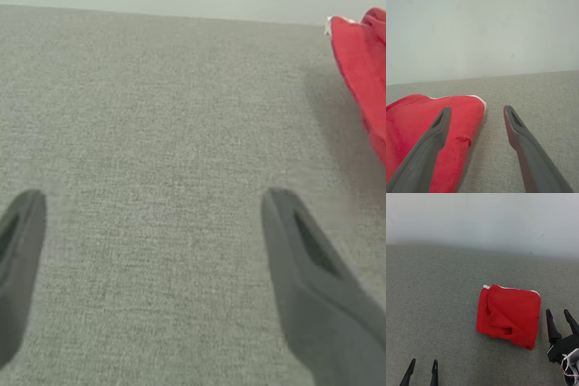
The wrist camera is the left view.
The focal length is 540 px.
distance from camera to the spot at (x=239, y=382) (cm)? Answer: 19 cm.
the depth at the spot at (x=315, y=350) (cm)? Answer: 8 cm.
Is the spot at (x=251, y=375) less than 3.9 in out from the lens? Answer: No.
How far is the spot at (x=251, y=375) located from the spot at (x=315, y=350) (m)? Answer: 0.12 m.
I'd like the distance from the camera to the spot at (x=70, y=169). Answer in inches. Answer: 10 in.
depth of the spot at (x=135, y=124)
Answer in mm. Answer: 296 mm.
